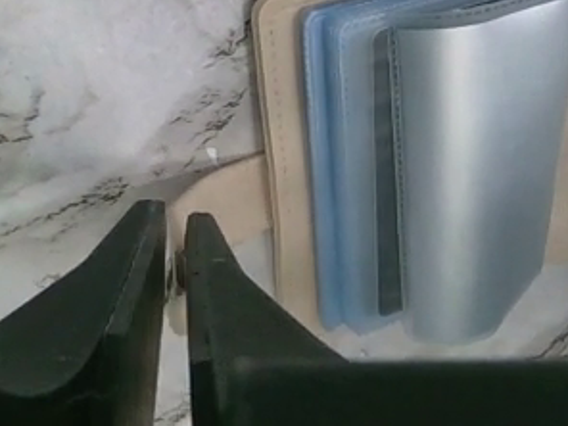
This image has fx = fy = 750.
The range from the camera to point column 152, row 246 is 5.3 inches.
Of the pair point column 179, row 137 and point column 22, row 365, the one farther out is point column 179, row 137.
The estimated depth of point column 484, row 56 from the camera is 6.5 inches.
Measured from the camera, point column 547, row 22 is 6.6 inches away.
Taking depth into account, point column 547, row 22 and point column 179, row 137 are 3.4 inches apart.
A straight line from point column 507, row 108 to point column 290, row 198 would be 2.2 inches long.
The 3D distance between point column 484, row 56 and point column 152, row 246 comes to 3.3 inches.
